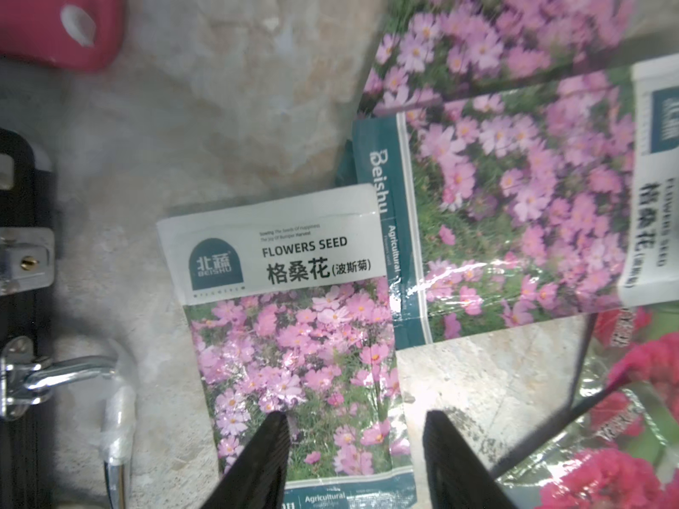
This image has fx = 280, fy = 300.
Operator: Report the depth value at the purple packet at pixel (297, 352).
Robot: It's roughly 15.7 cm from the lens.
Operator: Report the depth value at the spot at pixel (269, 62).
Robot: It's roughly 14.7 cm from the lens.
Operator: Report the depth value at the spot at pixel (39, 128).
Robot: It's roughly 15.3 cm from the lens.
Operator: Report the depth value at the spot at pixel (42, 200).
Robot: It's roughly 14.3 cm from the lens.
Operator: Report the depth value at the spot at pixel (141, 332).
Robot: It's roughly 16.2 cm from the lens.
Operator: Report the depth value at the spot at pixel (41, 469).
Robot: It's roughly 15.7 cm from the lens.
